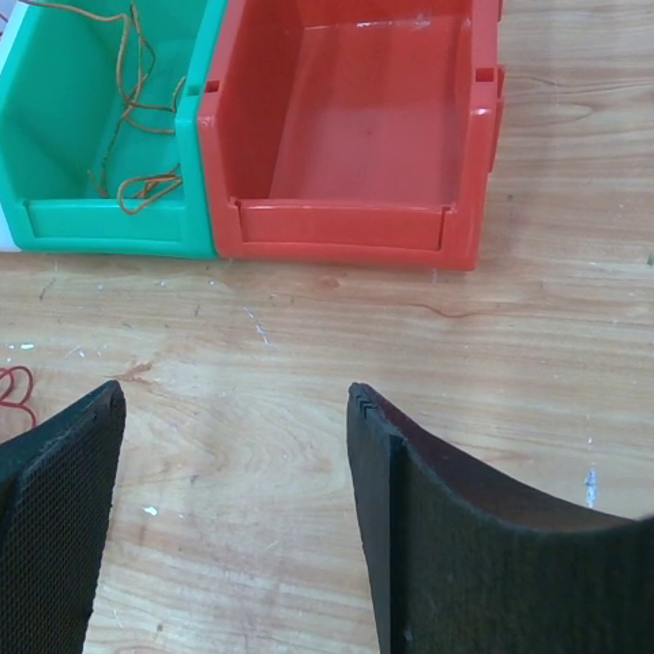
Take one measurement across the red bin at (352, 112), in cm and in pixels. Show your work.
Actual span ~ 12.2 cm
Opposite edges: (199, 134), (497, 134)
Span in pixels = 497 - 199 = 298 px
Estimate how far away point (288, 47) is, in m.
0.333
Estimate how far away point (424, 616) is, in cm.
7.9
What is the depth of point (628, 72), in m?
0.289
